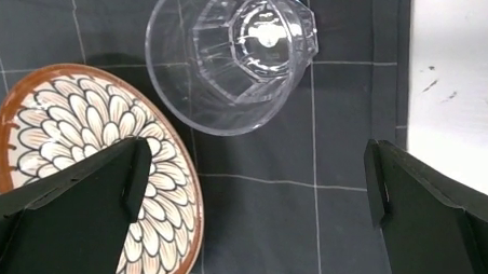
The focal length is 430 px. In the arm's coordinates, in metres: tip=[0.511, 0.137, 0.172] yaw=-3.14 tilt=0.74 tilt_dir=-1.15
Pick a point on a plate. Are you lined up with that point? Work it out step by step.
Plate: at (81, 127)
Spot straight below the gripper: (339, 80)
Offset right in the image ≈ -0.218 m
Offset up in the image ≈ -0.055 m
Image right, in the arm's axes = (cos(yaw), sin(yaw)) = (cos(-3.14), sin(-3.14)) = (-1.000, -0.002)
Image up, in the arm's axes = (-sin(yaw), cos(yaw)) = (0.002, -1.000)
Move = offset right × image right + offset up × image up = -0.218 × (-1.000, -0.002) + (-0.055) × (0.002, -1.000) = (0.218, 0.055) m
Goal = tip + move = (0.511, 0.137) + (0.218, 0.055) = (0.729, 0.192) m
Distance to move = √(0.218² + 0.055²) = 0.225 m
Lined up (within 0.02 m)? 0.225 ≥ 0.02, so no
